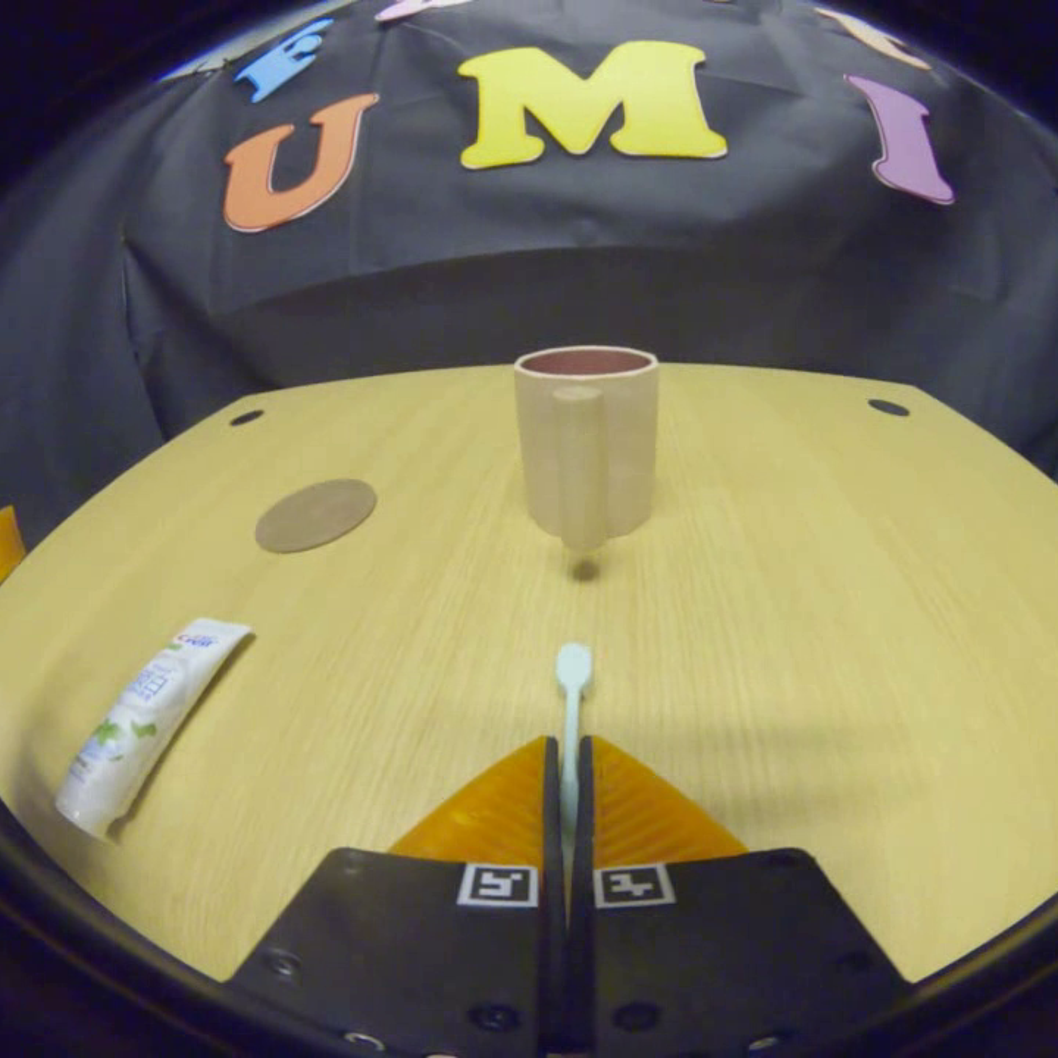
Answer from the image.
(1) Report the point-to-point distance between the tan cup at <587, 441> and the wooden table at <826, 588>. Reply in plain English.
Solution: About 14.4 centimetres, straight-line.
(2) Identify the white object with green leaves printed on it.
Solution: It is a tube of Crest toothpaste.
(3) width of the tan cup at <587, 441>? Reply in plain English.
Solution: That'd be about 6.9 centimetres.
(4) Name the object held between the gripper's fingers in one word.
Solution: Toothbrush
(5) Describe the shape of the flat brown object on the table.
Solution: It is a flat, round disc.
